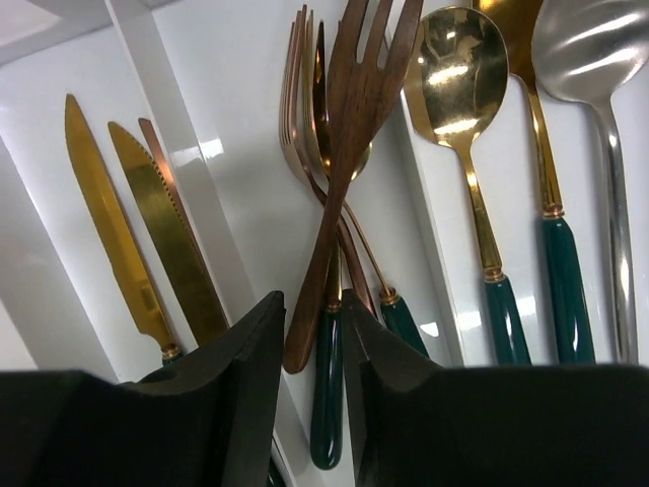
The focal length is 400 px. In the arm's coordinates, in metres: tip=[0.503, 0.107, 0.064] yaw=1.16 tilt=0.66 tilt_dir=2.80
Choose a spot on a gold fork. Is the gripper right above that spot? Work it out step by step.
Gold fork: pixel (289, 141)
Where the gripper would land: (315, 287)
Gap right in the picture ≈ -0.009 m
Gap up in the picture ≈ 0.057 m
Picture right, in the arm's axes = (cos(yaw), sin(yaw)) = (cos(1.16), sin(1.16)) = (0.399, 0.917)
Picture up, in the arm's axes = (-sin(yaw), cos(yaw)) = (-0.917, 0.399)
Move = gap right × picture right + gap up × picture up = -0.009 × (0.399, 0.917) + 0.057 × (-0.917, 0.399) = (-0.056, 0.014) m
Goal = tip + move = (0.503, 0.107) + (-0.056, 0.014) = (0.447, 0.121) m
Distance to move = √((-0.056)² + 0.014²) = 0.058 m
Lined up (within 0.02 m)? 0.058 ≥ 0.02, so no
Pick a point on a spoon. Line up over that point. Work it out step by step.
Spoon: pixel (589, 43)
Where the gripper would land: (315, 287)
Gap right in the picture ≈ 0.097 m
Gap up in the picture ≈ 0.089 m
Picture right, in the arm's axes = (cos(yaw), sin(yaw)) = (cos(1.16), sin(1.16)) = (0.399, 0.917)
Picture up, in the arm's axes = (-sin(yaw), cos(yaw)) = (-0.917, 0.399)
Move = gap right × picture right + gap up × picture up = 0.097 × (0.399, 0.917) + 0.089 × (-0.917, 0.399) = (-0.043, 0.124) m
Goal = tip + move = (0.503, 0.107) + (-0.043, 0.124) = (0.460, 0.231) m
Distance to move = √((-0.043)² + 0.124²) = 0.131 m
Already lined up (within 0.02 m)? 0.131 ≥ 0.02, so no
